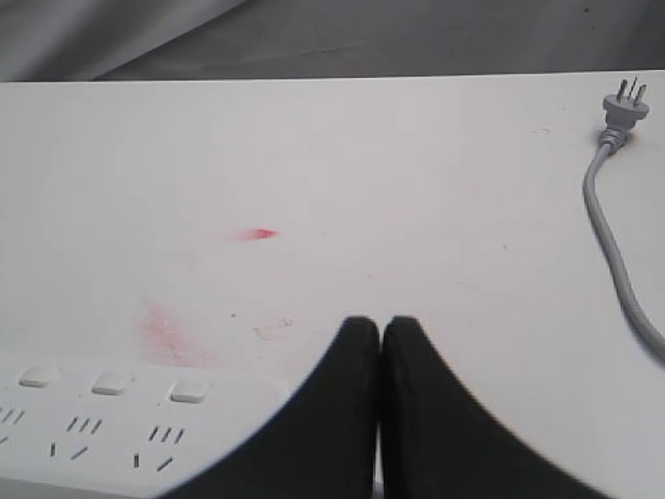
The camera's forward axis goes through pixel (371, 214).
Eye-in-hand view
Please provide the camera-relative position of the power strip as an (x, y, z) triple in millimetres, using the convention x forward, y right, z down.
(308, -137, 103)
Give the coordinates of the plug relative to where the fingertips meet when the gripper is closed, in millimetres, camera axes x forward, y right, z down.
(387, 191, -112)
